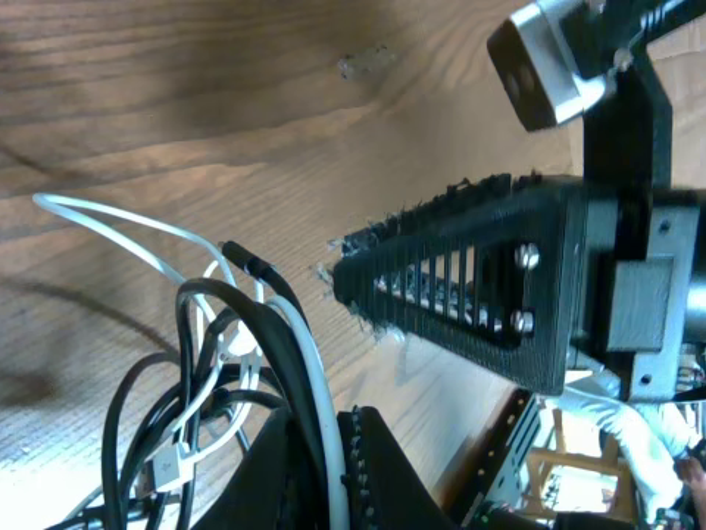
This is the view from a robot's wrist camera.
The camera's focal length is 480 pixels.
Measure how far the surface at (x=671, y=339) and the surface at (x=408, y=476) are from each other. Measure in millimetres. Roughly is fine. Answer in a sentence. My estimate is 110 mm.
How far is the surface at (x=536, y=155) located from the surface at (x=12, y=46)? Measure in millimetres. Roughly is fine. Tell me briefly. Just about 635 mm.
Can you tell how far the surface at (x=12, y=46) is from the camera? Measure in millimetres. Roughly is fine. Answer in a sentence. The camera is 195 mm from the surface at (x=12, y=46).
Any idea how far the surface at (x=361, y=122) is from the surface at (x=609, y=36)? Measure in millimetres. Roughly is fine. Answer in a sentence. The distance is about 248 mm.
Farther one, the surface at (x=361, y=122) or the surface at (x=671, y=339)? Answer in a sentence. The surface at (x=361, y=122) is the more distant one.
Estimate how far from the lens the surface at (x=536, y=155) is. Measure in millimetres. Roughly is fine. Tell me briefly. Roughly 683 mm from the viewpoint.
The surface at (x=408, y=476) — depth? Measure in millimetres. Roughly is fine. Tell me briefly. 67 mm.
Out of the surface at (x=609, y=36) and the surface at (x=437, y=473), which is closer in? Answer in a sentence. The nearer one is the surface at (x=609, y=36).
